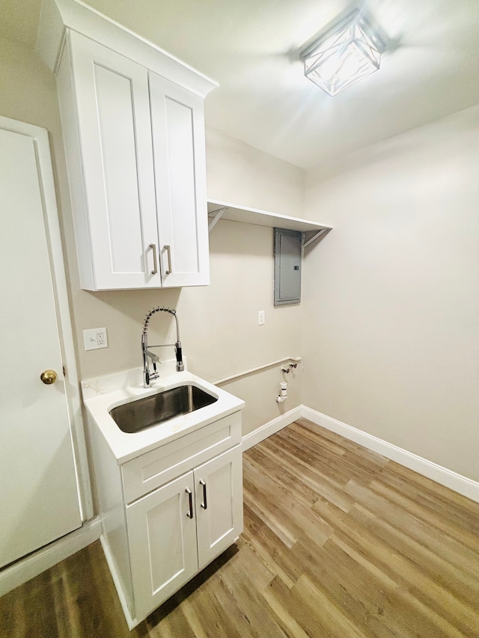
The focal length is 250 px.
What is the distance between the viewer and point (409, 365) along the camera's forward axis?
196cm

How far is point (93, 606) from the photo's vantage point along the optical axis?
3.85 feet

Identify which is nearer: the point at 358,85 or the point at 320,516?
the point at 358,85

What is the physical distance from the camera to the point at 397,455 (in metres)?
2.07

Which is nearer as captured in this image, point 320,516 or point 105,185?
point 105,185

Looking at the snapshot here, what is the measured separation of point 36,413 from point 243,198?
1908mm

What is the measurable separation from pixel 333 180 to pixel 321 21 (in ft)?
4.33

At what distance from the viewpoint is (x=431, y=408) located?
6.15 ft

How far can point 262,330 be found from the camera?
2.27 meters

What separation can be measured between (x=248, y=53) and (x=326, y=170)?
1.35 meters

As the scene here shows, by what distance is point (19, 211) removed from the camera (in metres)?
1.14

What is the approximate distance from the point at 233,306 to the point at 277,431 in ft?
4.51

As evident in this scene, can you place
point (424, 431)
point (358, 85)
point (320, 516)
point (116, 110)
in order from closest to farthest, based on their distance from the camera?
point (116, 110), point (358, 85), point (320, 516), point (424, 431)

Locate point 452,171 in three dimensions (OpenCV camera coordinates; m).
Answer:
(1.39, -0.96, 1.65)

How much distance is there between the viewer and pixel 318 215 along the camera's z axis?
2.39 meters

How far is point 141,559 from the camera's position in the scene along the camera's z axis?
1.03 m

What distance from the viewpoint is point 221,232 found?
1862 millimetres

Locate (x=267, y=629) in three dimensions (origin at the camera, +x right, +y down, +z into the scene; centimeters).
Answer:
(12, 135, 109)

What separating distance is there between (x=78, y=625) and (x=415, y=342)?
8.14 ft

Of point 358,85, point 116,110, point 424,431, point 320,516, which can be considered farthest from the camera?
point 424,431

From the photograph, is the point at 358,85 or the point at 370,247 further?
the point at 370,247

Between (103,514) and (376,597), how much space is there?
1.45 metres

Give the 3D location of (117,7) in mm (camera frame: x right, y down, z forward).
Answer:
(-460, -1173, 946)
